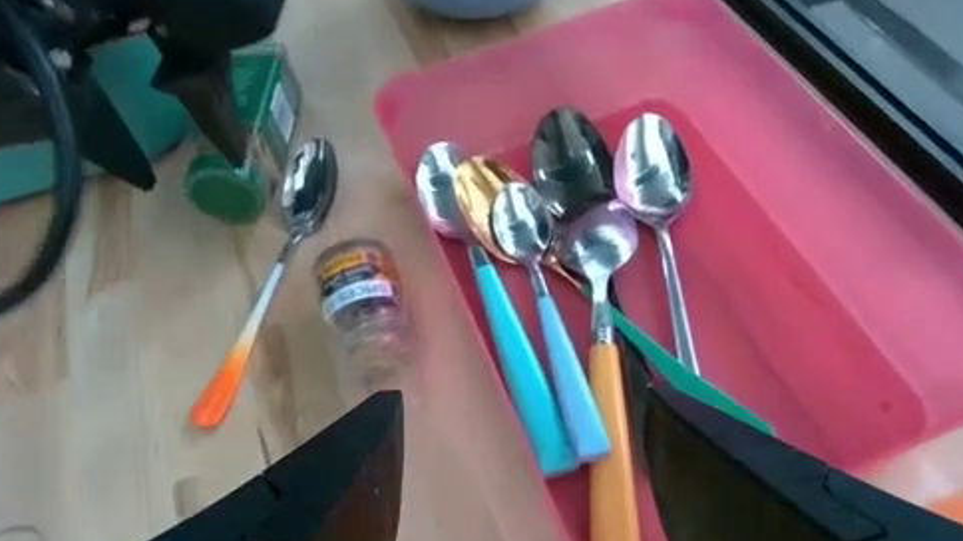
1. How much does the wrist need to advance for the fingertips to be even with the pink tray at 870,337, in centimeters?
18
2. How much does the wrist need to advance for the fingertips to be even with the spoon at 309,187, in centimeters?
26
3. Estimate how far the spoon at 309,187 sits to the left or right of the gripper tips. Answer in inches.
4 left
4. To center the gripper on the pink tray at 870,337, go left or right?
right
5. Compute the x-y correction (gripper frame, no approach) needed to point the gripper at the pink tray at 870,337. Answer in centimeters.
17 right / 6 down
